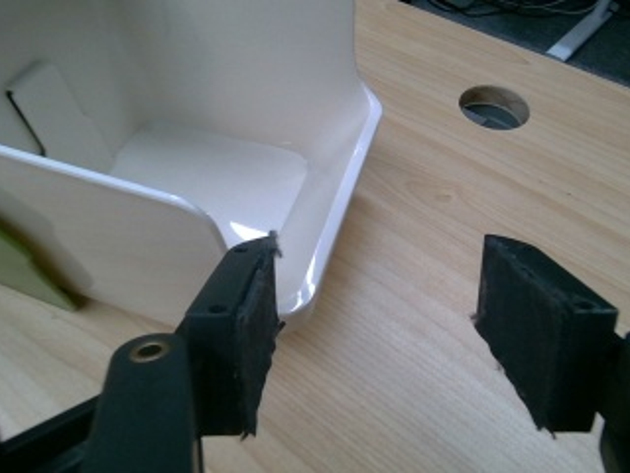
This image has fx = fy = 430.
Where along the depth axis is the spot at pixel (461, 56), counting from the camera? Roughly is fine.
Answer:
About 340 mm from the camera.
is the spot at pixel (477, 432) more distant from the lens than the spot at pixel (443, 109)
(yes/no)
Answer:
No.
Estimate the distance from the camera to the spot at pixel (575, 221). Roughly is fine.
Answer:
About 242 mm from the camera.
Which of the spot at pixel (388, 166) and the spot at pixel (491, 377) is at the greater distance from the camera?
Answer:
The spot at pixel (388, 166) lies farther out.
